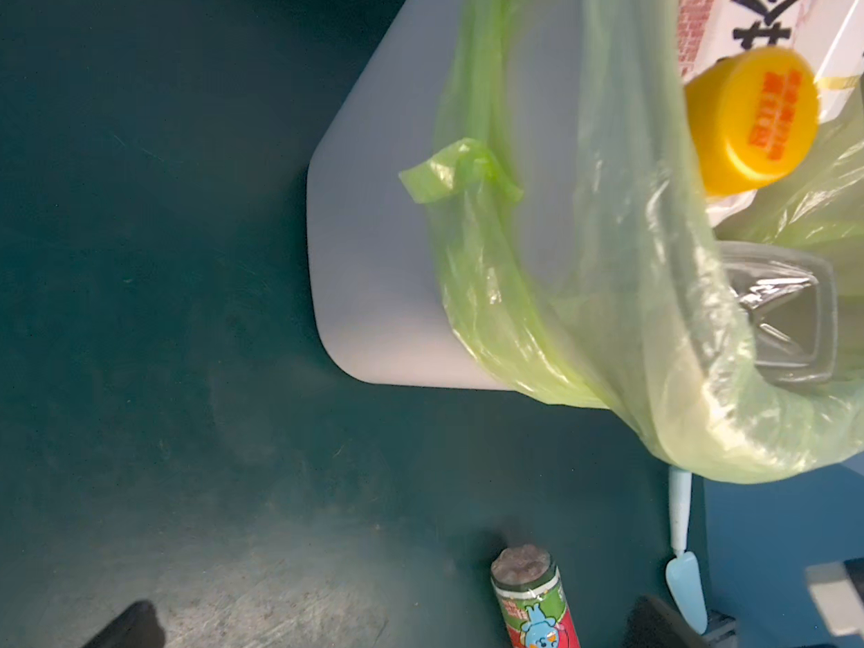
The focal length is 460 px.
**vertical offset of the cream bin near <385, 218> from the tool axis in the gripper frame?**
0.03 metres up

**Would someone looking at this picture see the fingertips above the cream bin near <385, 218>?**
no

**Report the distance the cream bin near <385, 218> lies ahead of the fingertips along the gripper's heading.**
0.18 metres

